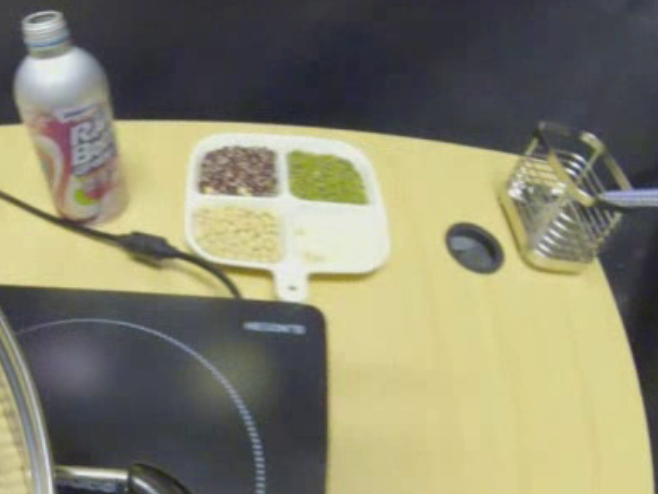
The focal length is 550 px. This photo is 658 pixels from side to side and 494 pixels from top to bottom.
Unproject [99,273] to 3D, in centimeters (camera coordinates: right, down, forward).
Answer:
(-17.3, 2.0, 38.5)

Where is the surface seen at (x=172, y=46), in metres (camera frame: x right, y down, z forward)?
(-0.147, -0.252, 0.540)

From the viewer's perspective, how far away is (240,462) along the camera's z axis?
10.05 inches

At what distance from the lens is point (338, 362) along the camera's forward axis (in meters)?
0.36

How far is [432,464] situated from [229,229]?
24.3 cm

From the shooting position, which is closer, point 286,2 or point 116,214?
point 116,214

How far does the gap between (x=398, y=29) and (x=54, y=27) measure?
0.38 m

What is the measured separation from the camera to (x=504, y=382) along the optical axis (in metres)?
0.37

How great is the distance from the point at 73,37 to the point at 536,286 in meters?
0.53

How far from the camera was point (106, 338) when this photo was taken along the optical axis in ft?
0.95

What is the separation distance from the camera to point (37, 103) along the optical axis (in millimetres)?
310

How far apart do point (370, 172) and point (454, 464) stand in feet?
0.92

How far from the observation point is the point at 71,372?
269 mm

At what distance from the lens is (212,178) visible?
454 mm

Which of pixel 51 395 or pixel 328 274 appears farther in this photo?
pixel 328 274

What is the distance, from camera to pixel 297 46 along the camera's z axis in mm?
565

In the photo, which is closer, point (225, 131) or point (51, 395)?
point (51, 395)

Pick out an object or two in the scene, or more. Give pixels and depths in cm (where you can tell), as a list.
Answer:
- bottle [67, 120]: 32.6 cm
- black induction cooktop [188, 380]: 28.2 cm
- wire basket [561, 178]
